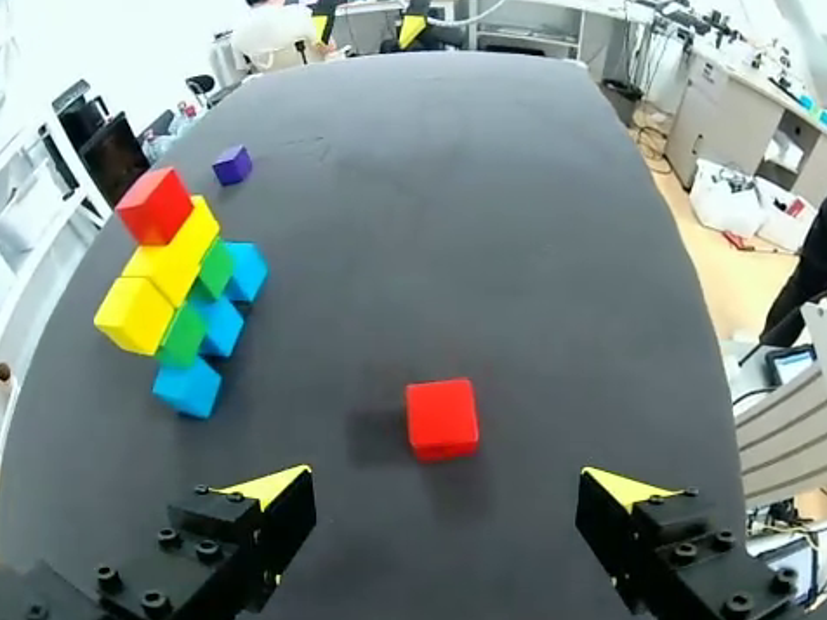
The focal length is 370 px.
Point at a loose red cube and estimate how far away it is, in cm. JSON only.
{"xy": [443, 415], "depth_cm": 16.4}
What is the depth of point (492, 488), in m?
0.17
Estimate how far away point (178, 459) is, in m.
0.18
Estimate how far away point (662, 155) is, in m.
1.68
